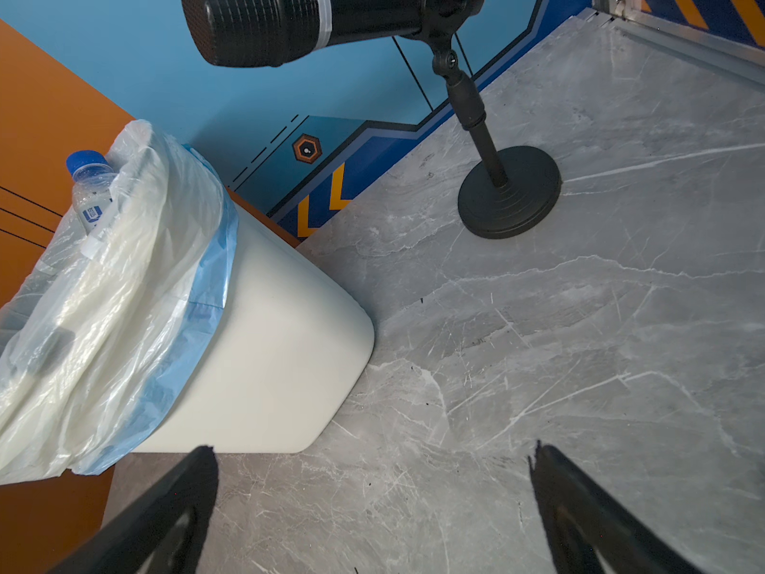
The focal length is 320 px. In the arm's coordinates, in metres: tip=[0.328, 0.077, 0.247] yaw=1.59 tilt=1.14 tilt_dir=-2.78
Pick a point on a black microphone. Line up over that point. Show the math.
Black microphone: at (245, 32)
Spot straight below the gripper: (544, 481)
Gap right in the image ≈ -0.030 m
Gap up in the image ≈ 0.174 m
Image right, in the arm's axes = (cos(yaw), sin(yaw)) = (cos(1.59), sin(1.59)) = (-0.019, 1.000)
Image up, in the arm's axes = (-sin(yaw), cos(yaw)) = (-1.000, -0.019)
Move = gap right × image right + gap up × image up = -0.030 × (-0.019, 1.000) + 0.174 × (-1.000, -0.019) = (-0.173, -0.033) m
Goal = tip + move = (0.328, 0.077) + (-0.173, -0.033) = (0.155, 0.044) m
Distance to move = √((-0.173)² + (-0.033)²) = 0.176 m
Lined up before moving (within 0.02 m)? 0.176 ≥ 0.02, so no
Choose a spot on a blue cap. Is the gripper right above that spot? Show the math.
Blue cap: at (83, 158)
Spot straight below the gripper: (544, 481)
Gap right in the image ≈ -0.282 m
Gap up in the image ≈ 0.252 m
Image right, in the arm's axes = (cos(yaw), sin(yaw)) = (cos(1.59), sin(1.59)) = (-0.019, 1.000)
Image up, in the arm's axes = (-sin(yaw), cos(yaw)) = (-1.000, -0.019)
Move = gap right × image right + gap up × image up = -0.282 × (-0.019, 1.000) + 0.252 × (-1.000, -0.019) = (-0.247, -0.287) m
Goal = tip + move = (0.328, 0.077) + (-0.247, -0.287) = (0.081, -0.210) m
Distance to move = √((-0.247)² + (-0.287)²) = 0.379 m
Lined up (within 0.02 m)? 0.379 ≥ 0.02, so no
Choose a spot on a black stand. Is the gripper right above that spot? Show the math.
Black stand: at (510, 188)
Spot straight below the gripper: (544, 481)
Gap right in the image ≈ 0.041 m (measured parallel to the ground, though from here the point appears left of the landing spot)
Gap up in the image ≈ 0.265 m
Image right, in the arm's axes = (cos(yaw), sin(yaw)) = (cos(1.59), sin(1.59)) = (-0.019, 1.000)
Image up, in the arm's axes = (-sin(yaw), cos(yaw)) = (-1.000, -0.019)
Move = gap right × image right + gap up × image up = 0.041 × (-0.019, 1.000) + 0.265 × (-1.000, -0.019) = (-0.266, 0.036) m
Goal = tip + move = (0.328, 0.077) + (-0.266, 0.036) = (0.062, 0.113) m
Distance to move = √((-0.266)² + 0.036²) = 0.268 m
Lined up (within 0.02 m)? 0.268 ≥ 0.02, so no
